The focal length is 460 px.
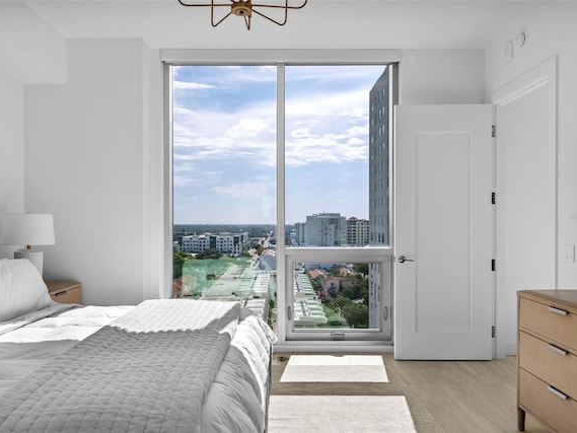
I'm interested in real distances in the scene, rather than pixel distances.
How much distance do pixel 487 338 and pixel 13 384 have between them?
360cm

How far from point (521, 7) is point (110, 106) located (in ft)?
10.9

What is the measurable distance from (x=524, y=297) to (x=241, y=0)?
2195 millimetres

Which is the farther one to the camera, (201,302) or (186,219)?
(186,219)

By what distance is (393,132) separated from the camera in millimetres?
4067

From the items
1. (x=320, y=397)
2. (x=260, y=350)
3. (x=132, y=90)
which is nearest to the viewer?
(x=260, y=350)

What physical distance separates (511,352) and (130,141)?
3.85 meters

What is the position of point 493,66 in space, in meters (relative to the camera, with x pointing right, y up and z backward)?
(1.77, 1.30, -3.96)

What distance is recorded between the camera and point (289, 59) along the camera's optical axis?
413cm

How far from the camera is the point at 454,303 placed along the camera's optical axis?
3939 mm

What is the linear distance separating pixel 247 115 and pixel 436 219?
195 centimetres

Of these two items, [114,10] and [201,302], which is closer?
[201,302]

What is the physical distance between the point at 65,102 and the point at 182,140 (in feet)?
3.38

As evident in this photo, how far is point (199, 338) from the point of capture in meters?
1.90

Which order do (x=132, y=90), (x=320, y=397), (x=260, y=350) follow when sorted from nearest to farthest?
(x=260, y=350)
(x=320, y=397)
(x=132, y=90)

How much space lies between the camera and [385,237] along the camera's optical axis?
14.0 ft

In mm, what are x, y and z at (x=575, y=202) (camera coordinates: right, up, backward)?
(1721, 85, -2760)

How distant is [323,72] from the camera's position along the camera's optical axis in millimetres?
4264

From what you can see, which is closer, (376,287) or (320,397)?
(320,397)

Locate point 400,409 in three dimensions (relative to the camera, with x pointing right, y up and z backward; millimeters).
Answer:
(708, -1224, -2903)

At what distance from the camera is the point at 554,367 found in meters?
2.33

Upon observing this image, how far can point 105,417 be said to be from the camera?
1.23 m

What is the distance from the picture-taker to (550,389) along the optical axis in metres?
2.35
